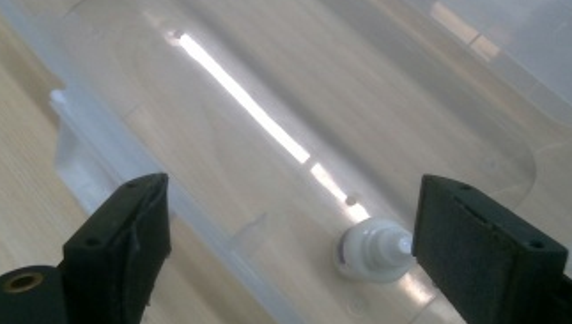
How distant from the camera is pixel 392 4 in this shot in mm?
280

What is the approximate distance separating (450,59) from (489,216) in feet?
0.716

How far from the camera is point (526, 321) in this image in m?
0.072

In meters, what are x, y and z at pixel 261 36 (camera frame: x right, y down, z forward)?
(-0.018, -0.087, 0.269)

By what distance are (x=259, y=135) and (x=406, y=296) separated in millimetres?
131

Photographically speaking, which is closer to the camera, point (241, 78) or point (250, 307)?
point (250, 307)

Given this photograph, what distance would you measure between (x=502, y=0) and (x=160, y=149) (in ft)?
0.850

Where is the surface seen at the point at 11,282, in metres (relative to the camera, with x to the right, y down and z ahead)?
(-0.046, 0.020, 0.061)

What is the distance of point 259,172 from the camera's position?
24.3cm

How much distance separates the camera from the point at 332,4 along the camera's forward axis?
0.912 ft

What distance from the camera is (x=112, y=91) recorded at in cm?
25.2

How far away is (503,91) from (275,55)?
0.503ft

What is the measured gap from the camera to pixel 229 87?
25.7cm

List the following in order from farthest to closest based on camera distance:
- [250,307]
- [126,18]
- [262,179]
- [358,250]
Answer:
[126,18] > [262,179] > [250,307] > [358,250]

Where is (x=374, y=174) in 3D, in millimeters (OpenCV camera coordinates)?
(55, 8, 246)

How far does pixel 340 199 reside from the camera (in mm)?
241

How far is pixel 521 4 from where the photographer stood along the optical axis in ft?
0.937

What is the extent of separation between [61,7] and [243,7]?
13.3cm

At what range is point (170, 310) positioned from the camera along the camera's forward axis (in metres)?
0.217

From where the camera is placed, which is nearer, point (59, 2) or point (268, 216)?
point (268, 216)

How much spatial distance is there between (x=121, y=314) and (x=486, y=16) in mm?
301

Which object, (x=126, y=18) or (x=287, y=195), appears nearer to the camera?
(x=287, y=195)

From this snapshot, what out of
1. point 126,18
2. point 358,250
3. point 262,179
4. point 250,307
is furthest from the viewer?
point 126,18
